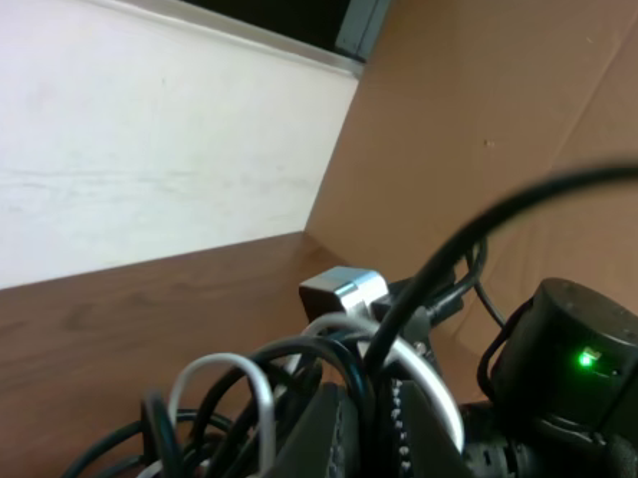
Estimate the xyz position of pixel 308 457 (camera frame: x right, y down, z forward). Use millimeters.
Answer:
(-1, 30, 64)

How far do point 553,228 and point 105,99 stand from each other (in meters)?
0.69

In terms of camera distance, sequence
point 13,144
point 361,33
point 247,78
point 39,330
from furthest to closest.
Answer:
point 361,33 > point 247,78 > point 39,330 > point 13,144

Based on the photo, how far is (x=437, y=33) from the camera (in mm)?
837

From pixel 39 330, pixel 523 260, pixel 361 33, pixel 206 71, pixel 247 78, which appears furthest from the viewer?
pixel 361 33

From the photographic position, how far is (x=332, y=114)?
0.94m

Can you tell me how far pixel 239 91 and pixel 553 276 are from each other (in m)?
0.60

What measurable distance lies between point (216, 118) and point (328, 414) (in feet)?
2.28

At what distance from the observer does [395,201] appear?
932 millimetres

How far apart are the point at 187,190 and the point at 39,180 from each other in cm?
21.6

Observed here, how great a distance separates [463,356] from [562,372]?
69.8 centimetres

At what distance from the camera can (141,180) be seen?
68.1 centimetres

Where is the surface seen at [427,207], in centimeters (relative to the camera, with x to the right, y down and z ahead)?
(21.2, -6.1, 89.0)

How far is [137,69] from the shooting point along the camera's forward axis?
0.59 metres

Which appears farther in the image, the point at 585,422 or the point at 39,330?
the point at 39,330

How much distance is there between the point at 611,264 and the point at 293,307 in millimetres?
533

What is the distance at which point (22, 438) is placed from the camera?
458mm

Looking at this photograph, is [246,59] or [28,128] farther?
[246,59]

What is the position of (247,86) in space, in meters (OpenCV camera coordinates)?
(-0.107, -0.234, 0.735)

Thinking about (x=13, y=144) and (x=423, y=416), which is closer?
(x=423, y=416)

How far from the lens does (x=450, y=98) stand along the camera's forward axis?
0.83 metres

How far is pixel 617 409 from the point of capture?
189 mm

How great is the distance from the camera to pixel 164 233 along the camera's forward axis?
30.23 inches
